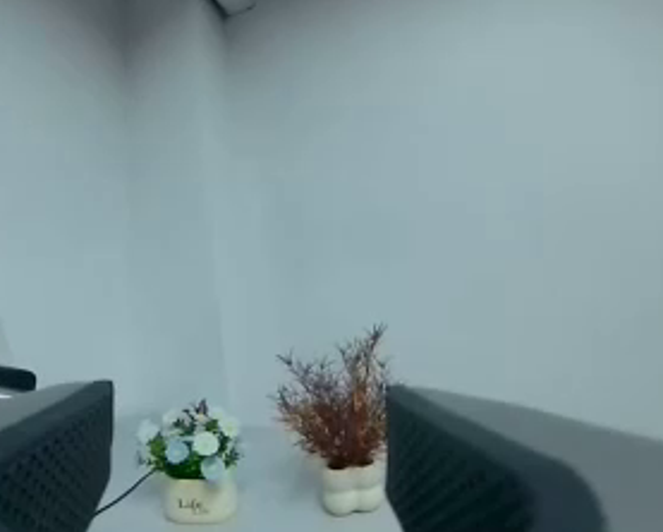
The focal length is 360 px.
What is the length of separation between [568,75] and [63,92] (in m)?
1.62

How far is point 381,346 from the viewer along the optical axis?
3.685 feet

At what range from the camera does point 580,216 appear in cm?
96.3

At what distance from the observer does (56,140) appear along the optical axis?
2.826ft

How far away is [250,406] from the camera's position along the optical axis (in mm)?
1077

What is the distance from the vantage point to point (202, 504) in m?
0.50

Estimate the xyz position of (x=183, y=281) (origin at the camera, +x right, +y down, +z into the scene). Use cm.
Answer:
(-45.3, 5.6, 105.2)

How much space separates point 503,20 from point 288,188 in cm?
91.5

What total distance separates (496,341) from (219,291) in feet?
2.64

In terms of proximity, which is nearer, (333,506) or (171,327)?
(333,506)

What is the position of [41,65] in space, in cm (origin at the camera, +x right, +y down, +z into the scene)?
(-91.3, -63.8, 80.4)

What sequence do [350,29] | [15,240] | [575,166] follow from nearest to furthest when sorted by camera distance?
[15,240] → [575,166] → [350,29]

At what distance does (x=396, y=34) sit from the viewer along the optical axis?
1.10 metres

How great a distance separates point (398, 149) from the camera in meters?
1.11

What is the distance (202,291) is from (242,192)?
40.1cm

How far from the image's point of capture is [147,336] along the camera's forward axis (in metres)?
1.08

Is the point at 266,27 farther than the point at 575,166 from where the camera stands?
Yes

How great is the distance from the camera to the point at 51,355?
0.79 metres

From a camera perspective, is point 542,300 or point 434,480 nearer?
point 434,480

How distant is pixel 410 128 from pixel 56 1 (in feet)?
4.48

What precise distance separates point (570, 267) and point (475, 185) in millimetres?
352

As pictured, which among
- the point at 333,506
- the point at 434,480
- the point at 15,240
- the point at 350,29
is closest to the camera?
the point at 434,480

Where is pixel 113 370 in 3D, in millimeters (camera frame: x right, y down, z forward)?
(-668, 353, 998)
